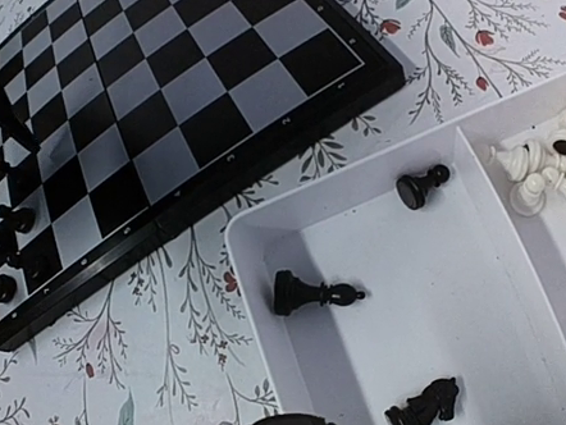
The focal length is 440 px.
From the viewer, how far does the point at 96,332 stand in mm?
218

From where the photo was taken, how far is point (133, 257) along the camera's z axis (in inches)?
8.50

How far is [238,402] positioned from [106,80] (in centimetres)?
20.6

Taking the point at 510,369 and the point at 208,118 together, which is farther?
the point at 208,118

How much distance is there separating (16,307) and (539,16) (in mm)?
345

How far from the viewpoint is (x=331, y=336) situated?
7.08 inches

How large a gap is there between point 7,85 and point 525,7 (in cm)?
37.6

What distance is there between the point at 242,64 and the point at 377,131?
8.0 centimetres

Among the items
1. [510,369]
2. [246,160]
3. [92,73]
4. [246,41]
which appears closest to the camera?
[510,369]

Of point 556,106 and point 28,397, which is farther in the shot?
point 28,397

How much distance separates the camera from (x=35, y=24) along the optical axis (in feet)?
1.04

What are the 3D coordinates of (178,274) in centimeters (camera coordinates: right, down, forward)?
(-5.2, 3.1, 21.4)

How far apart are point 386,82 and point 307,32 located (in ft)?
0.17

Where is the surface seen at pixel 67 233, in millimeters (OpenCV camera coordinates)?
(-121, 12, 225)

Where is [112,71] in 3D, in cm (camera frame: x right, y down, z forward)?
(-11.0, -9.1, 25.6)

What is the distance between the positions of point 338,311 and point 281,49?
136 millimetres

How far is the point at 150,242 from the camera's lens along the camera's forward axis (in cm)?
21.3

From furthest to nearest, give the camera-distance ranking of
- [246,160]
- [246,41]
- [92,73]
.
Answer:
[92,73]
[246,41]
[246,160]

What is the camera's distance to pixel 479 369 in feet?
0.52

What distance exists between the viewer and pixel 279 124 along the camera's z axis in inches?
8.06

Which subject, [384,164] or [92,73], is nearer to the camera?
[384,164]

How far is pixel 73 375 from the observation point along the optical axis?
0.21 m

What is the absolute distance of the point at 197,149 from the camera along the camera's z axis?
21.4cm
